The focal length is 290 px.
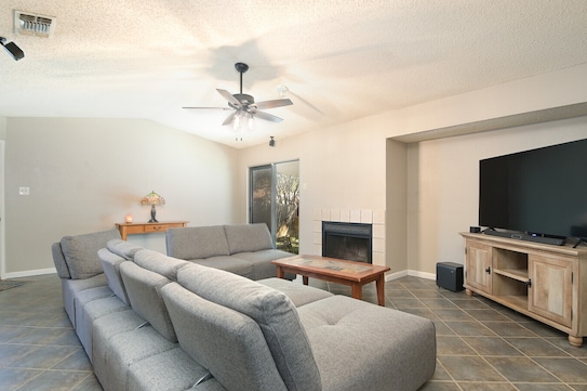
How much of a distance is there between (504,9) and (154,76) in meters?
3.44

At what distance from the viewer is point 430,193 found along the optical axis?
4441 millimetres

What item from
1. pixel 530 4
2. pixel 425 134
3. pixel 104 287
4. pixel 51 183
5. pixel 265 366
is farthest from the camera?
pixel 51 183

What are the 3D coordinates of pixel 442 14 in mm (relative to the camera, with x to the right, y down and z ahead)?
(1110, -1338, 2197)

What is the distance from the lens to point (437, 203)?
4364 mm

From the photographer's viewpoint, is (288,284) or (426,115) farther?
(426,115)

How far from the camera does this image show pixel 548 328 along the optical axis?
2619mm

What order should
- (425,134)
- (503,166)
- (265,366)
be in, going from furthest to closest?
(425,134) → (503,166) → (265,366)

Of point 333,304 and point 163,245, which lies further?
point 163,245

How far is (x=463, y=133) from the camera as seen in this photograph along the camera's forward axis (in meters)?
4.02

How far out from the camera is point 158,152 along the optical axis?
19.1ft

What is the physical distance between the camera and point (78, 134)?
5038mm

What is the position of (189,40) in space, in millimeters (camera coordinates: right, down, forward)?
(-934, -1389, 2676)

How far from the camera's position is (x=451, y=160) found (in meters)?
4.22

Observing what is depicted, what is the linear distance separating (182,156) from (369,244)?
4.16 metres

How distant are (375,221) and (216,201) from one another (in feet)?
12.3

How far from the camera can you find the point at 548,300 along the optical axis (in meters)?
2.50

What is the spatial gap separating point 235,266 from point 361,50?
2645 mm

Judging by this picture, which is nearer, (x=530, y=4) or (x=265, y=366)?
(x=265, y=366)

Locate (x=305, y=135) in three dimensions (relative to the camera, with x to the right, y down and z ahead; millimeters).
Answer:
(227, -1108, 5527)

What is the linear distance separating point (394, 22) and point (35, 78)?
3.79 m

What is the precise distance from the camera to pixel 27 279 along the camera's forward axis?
171 inches

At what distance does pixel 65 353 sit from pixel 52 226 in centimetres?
347
